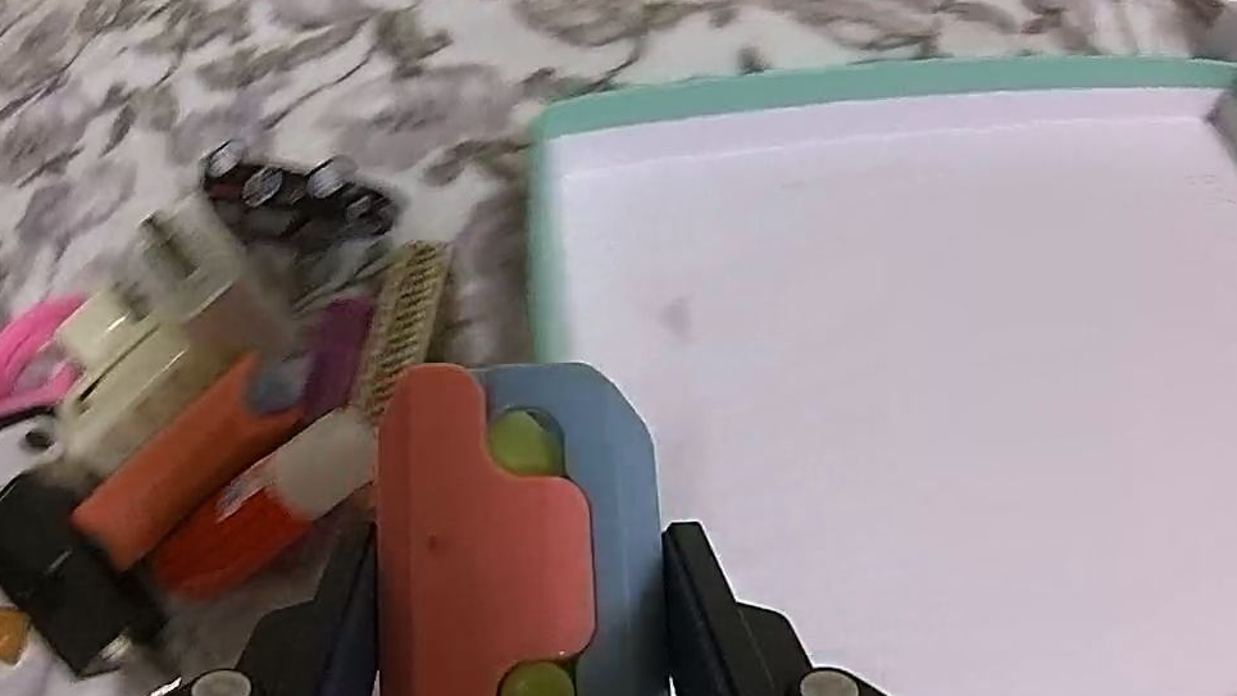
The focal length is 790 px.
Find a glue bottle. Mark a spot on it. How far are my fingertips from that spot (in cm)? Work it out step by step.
Where the fingertips would meet: pixel (520, 558), depth ≈ 12.9 cm
Glue bottle: pixel (294, 487), depth ≈ 17.9 cm
Ahead = object depth − fingertip depth = 17.9 − 12.9 = 5.0 cm
Right of the fingertips ≈ -5.3 cm
Down from the fingertips ≈ -0.2 cm
Distance = √(ahead² + right² + down²) = √(5.0² + (-5.3)² + (-0.2)²) = 7.3 cm
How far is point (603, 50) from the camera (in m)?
0.281
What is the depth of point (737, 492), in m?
0.193
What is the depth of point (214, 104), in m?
0.315
